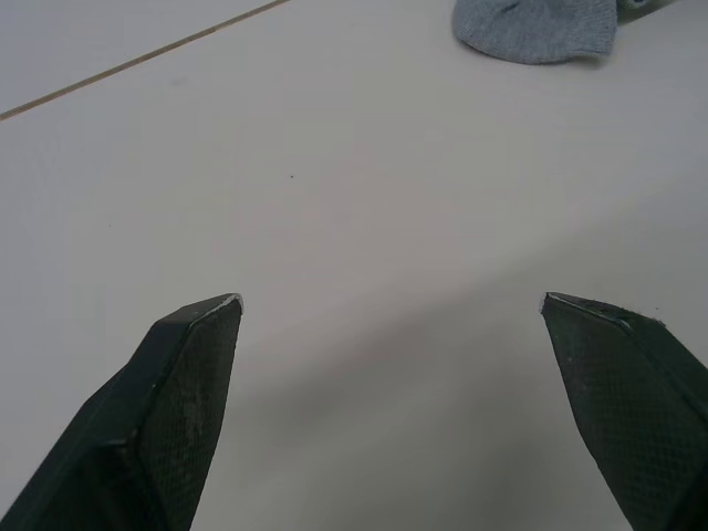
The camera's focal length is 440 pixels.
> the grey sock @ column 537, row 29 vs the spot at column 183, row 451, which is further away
The grey sock @ column 537, row 29
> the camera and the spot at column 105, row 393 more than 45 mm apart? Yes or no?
Yes
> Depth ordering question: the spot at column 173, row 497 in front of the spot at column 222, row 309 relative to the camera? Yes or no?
Yes
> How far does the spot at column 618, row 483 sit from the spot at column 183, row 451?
Approximately 73 mm
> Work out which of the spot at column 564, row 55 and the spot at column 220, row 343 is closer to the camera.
The spot at column 220, row 343
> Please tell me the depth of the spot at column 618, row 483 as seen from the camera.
Approximately 74 mm
